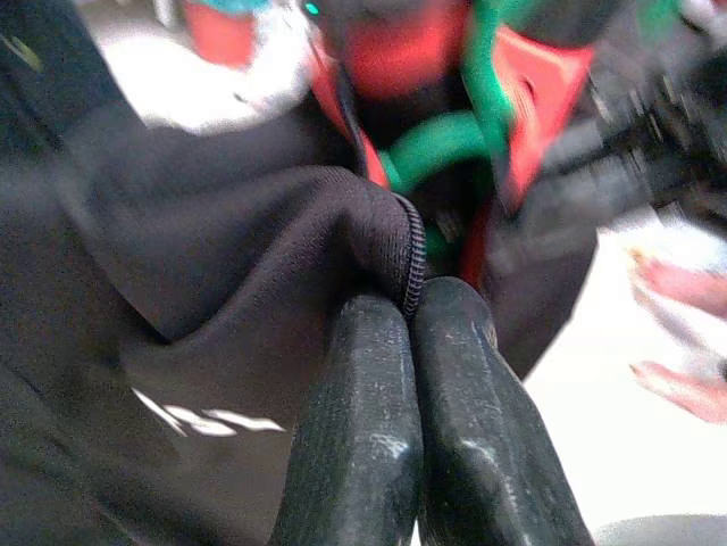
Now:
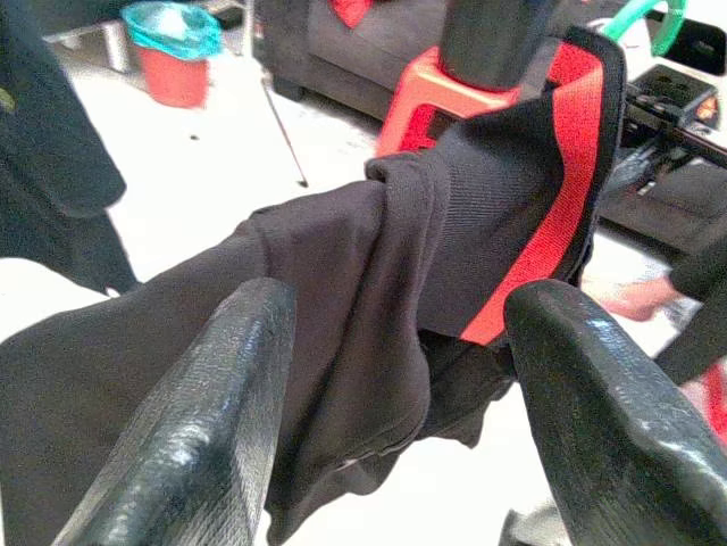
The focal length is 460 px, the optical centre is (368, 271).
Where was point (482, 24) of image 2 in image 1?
out of view
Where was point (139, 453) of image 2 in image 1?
on the gripper
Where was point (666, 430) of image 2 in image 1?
on the gripper
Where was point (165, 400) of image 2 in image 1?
on the gripper
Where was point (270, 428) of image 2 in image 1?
on the gripper
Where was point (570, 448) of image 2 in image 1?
on the gripper
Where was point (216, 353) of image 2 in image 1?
on the gripper
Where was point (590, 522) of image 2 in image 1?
on the gripper
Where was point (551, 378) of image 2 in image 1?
on the gripper
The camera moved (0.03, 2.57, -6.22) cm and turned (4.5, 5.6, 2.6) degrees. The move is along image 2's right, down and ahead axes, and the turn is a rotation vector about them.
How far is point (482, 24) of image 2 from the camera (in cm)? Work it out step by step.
In image 1: out of view, so can't triangulate
Estimated depth ~ 93.8 cm
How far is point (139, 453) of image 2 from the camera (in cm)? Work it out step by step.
In image 1: it moves with the camera, so can't triangulate
Estimated depth ~ 5.3 cm
